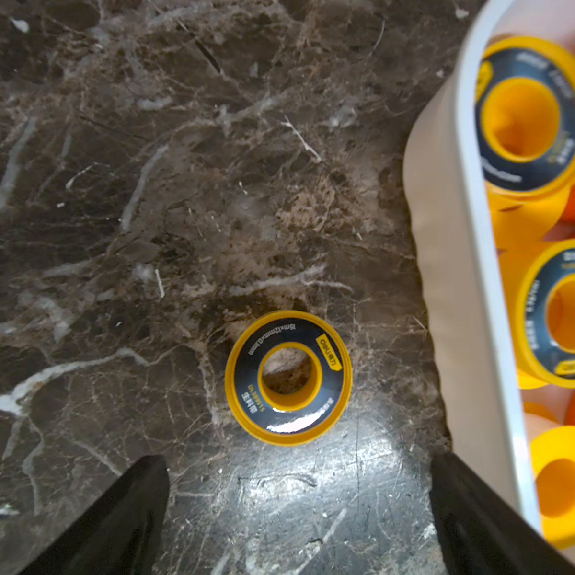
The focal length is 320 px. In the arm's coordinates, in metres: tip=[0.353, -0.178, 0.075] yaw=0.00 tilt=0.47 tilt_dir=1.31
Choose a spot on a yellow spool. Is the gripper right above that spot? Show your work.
Yellow spool: at (569, 456)
Spot straight below the gripper: (282, 407)
Gap right in the image ≈ 0.132 m
Gap up in the image ≈ -0.024 m
Image right, in the arm's axes = (cos(yaw), sin(yaw)) = (cos(0.00), sin(0.00)) = (1.000, 0.000)
Image up, in the arm's axes = (-sin(yaw), cos(yaw)) = (0.000, 1.000)
Move = gap right · image right + gap up · image up = 0.132 · (1.000, 0.000) + (-0.024) · (0.000, 1.000) = (0.132, -0.024) m
Target = tip + move = (0.353, -0.178) + (0.132, -0.024) = (0.485, -0.202) m
Length of the move = √(0.132² + (-0.024)²) = 0.134 m
Lined up (within 0.02 m)? 0.134 ≥ 0.02, so no
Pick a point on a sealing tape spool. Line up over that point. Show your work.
Sealing tape spool: at (285, 420)
Spot straight below the gripper: (282, 407)
Gap right in the image ≈ 0.002 m
Gap up in the image ≈ -0.006 m
Image right, in the arm's axes = (cos(yaw), sin(yaw)) = (cos(0.00), sin(0.00)) = (1.000, 0.000)
Image up, in the arm's axes = (-sin(yaw), cos(yaw)) = (0.000, 1.000)
Move = gap right · image right + gap up · image up = 0.002 · (1.000, 0.000) + (-0.006) · (0.000, 1.000) = (0.002, -0.006) m
Target = tip + move = (0.353, -0.178) + (0.002, -0.006) = (0.355, -0.184) m
Length of the move = √(0.002² + (-0.006)²) = 0.006 m
Lined up already (within 0.02 m)? 0.006 < 0.02, so yes
